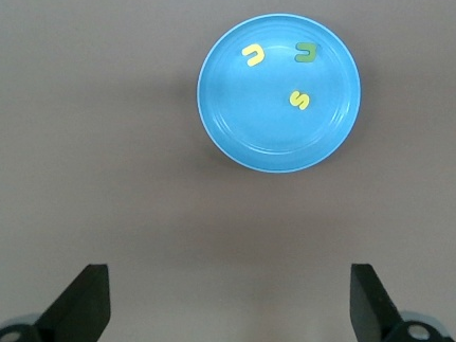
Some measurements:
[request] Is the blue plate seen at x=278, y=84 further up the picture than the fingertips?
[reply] yes
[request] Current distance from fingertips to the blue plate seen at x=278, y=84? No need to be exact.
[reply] approx. 37 centimeters
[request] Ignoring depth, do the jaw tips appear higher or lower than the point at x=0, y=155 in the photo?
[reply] lower
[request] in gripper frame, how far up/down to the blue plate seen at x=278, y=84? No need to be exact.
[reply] up by 7 centimeters
